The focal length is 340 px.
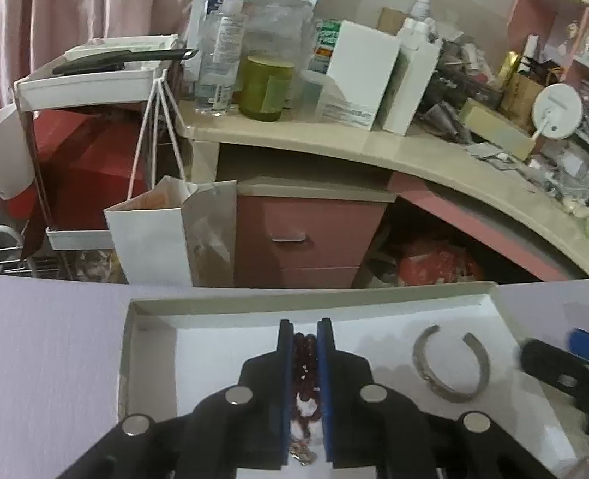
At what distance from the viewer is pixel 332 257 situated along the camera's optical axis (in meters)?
0.705

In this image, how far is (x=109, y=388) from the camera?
15.9 centimetres

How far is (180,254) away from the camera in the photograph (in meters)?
0.444

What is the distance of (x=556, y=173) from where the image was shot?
695 mm

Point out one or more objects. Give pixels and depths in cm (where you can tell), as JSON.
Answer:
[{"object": "dark red bead necklace", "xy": [305, 372]}, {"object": "cluttered curved desk", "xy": [361, 148], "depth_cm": 52.5}, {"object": "white paper bag", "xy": [176, 230], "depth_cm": 42.3}, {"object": "silver cuff bangle", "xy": [451, 371]}, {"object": "shallow white box", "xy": [154, 329], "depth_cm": 19.0}]

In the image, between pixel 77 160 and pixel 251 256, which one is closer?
pixel 77 160

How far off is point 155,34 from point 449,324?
782mm

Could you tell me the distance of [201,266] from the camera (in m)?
0.533

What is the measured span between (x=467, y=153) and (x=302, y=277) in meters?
0.473

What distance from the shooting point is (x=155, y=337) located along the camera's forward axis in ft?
0.617

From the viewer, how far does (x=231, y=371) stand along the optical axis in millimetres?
187

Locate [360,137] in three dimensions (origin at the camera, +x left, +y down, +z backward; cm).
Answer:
(-11.4, -17.9, -56.1)

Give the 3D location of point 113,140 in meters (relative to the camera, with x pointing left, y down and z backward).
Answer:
(0.302, -0.166, -0.484)

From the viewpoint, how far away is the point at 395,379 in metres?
0.204

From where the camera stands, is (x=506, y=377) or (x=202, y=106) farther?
(x=202, y=106)

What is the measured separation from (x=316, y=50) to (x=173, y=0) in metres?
0.380

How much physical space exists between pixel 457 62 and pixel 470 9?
22.0 cm

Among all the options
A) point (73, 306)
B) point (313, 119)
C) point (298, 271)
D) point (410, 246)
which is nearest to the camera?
point (73, 306)
